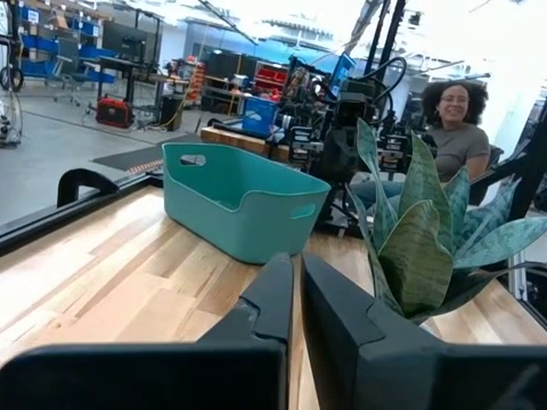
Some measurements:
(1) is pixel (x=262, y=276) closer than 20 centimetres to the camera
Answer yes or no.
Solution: Yes.
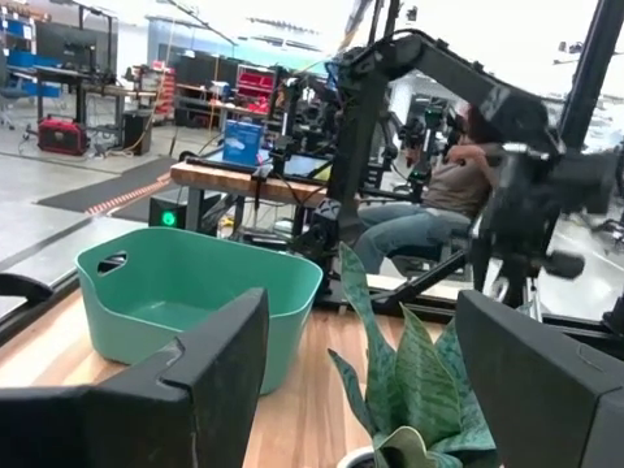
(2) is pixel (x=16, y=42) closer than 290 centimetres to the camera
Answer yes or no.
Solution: No.
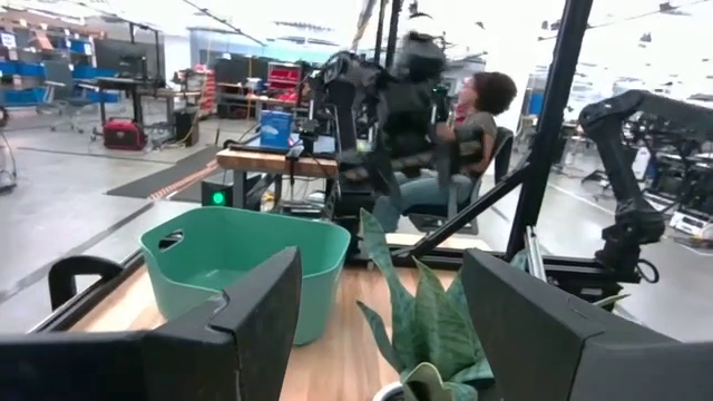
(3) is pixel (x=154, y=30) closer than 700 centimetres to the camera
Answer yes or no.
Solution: Yes.
